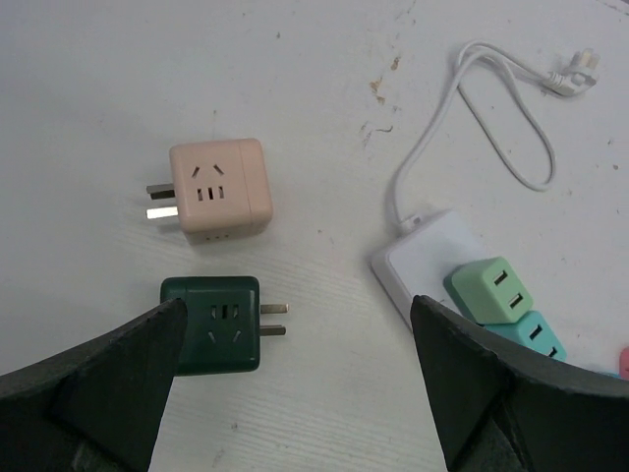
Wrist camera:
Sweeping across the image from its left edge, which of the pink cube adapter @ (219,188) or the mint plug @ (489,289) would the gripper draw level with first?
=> the pink cube adapter
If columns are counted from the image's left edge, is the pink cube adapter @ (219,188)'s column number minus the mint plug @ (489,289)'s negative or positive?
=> negative
